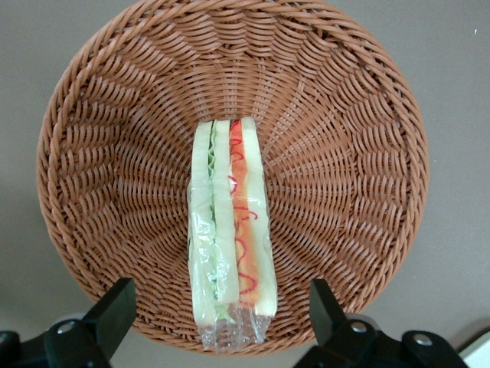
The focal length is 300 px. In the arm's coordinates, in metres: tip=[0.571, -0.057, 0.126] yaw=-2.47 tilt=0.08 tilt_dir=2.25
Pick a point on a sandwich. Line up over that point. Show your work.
Sandwich: pixel (228, 234)
Where the gripper would land: (225, 279)
Error right in the image ≈ 0.001 m
Error up in the image ≈ 0.019 m
Image right, in the arm's axes = (cos(yaw), sin(yaw)) = (cos(-2.47), sin(-2.47)) = (-0.783, -0.622)
Image up, in the arm's axes = (-sin(yaw), cos(yaw)) = (0.622, -0.783)
Move = error right * image right + error up * image up = 0.001 * (-0.783, -0.622) + 0.019 * (0.622, -0.783) = (0.011, -0.015) m
New position = tip + move = (0.571, -0.057) + (0.011, -0.015) = (0.582, -0.072) m
Length of the move = sqrt(0.011^2 + (-0.015)^2) = 0.019 m
Lined up to begin with (within 0.02 m)? 0.019 < 0.02, so yes
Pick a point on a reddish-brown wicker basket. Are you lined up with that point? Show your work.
Reddish-brown wicker basket: pixel (344, 146)
Where the gripper would land: (225, 279)
Error right in the image ≈ 0.099 m
Error up in the image ≈ 0.062 m
Image right, in the arm's axes = (cos(yaw), sin(yaw)) = (cos(-2.47), sin(-2.47)) = (-0.783, -0.622)
Image up, in the arm's axes = (-sin(yaw), cos(yaw)) = (0.622, -0.783)
Move = error right * image right + error up * image up = 0.099 * (-0.783, -0.622) + 0.062 * (0.622, -0.783) = (-0.039, -0.110) m
New position = tip + move = (0.571, -0.057) + (-0.039, -0.110) = (0.532, -0.167) m
Length of the move = sqrt((-0.039)^2 + (-0.110)^2) = 0.117 m
Lined up (within 0.02 m)? 0.117 >= 0.02, so no
